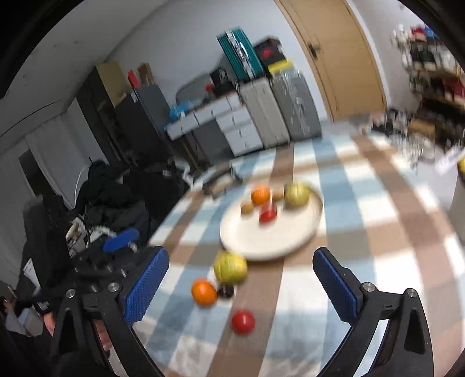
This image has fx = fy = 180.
Q: What's the grasp width for the wrinkled yellow-green fruit at pixel x=230, y=267? Round it.
A: 2 inches
Q: Which has the larger depth value, the wrinkled yellow-green fruit at pixel x=230, y=267 or the plate at pixel x=246, y=237?
A: the plate
Q: Depth estimate for the orange at pixel x=204, y=292, please. Round it.
A: 9 inches
